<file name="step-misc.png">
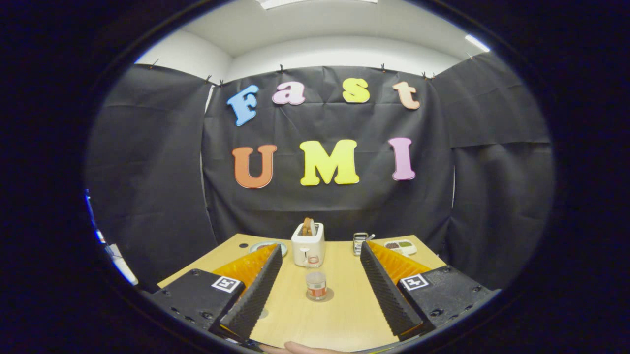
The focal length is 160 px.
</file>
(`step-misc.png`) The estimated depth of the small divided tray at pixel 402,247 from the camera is twenty-seven inches.
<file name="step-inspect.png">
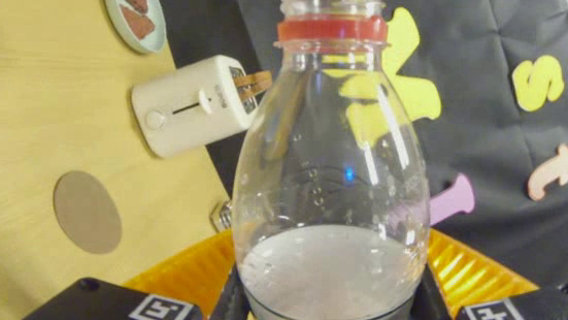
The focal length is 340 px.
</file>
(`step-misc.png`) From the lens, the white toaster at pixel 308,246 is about twenty-two inches away.
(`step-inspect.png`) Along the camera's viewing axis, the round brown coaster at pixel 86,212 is twelve inches out.
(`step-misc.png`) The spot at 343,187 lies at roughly thirty-seven inches from the camera.
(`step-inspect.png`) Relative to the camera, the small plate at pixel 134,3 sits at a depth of twenty-one inches.
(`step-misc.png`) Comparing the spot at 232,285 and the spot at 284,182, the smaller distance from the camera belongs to the spot at 232,285.
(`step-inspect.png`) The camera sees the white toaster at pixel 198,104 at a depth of eighteen inches.
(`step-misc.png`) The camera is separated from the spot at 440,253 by thirty-six inches.
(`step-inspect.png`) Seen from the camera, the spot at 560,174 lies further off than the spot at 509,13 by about seven inches.
